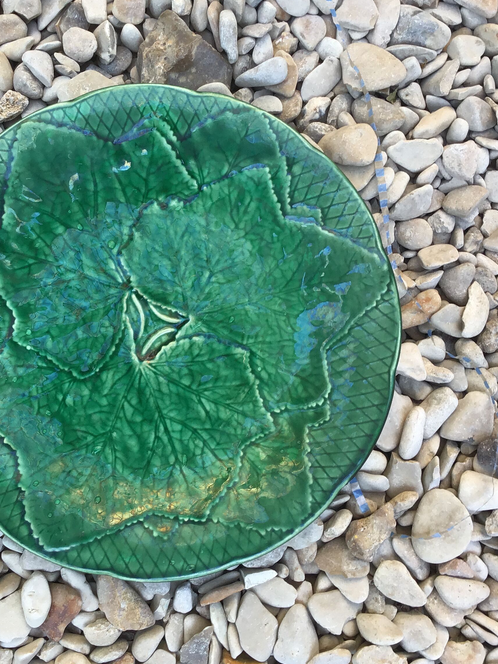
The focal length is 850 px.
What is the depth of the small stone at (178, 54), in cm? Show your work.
Edges: (137, 68), (231, 68)
Real size ≈ 4.8 cm
Apparent size = 231 - 137 = 94 px
Distance from the camera = focal length * real size / apparent size = 850 * 4.8 / 94 = 43.4 cm
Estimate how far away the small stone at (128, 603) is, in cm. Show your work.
Edges: (98, 575), (143, 629)
Real size ≈ 3.4 cm
Apparent size = sqrt((143 - 98)^2 + (629 - 575)^2) = 70 px
Distance from the camera = focal length * real size / apparent size = 850 * 3.4 / 70 = 41.3 cm
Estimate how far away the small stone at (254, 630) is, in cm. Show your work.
Edges: (248, 590), (263, 661)
Real size ≈ 3.5 cm
Apparent size = sqrt((263 - 248)^2 + (661 - 590)^2) = 73 px
Distance from the camera = focal length * real size / apparent size = 850 * 3.5 / 73 = 40.8 cm
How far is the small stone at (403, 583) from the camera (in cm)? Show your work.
Edges: (383, 561), (418, 606)
Real size ≈ 2.6 cm
Apparent size = sqrt((418 - 383)^2 + (606 - 561)^2) = 57 px
Distance from the camera = focal length * real size / apparent size = 850 * 2.6 / 57 = 38.8 cm
